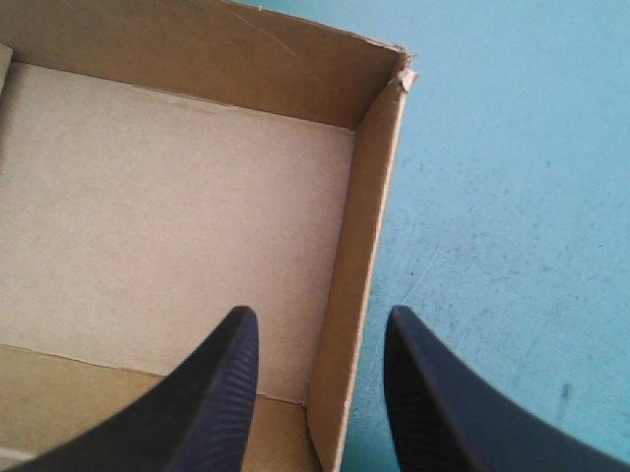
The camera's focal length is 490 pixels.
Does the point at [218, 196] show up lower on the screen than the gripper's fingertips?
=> No.
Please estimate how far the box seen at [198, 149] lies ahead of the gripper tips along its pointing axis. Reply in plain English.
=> 191 millimeters in the pointing direction.
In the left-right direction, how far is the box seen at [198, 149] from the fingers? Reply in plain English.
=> My estimate is 73 millimeters left.
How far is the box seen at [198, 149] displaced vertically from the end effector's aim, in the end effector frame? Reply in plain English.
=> Around 4 millimeters up, I think.
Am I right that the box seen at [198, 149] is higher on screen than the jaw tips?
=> Yes.
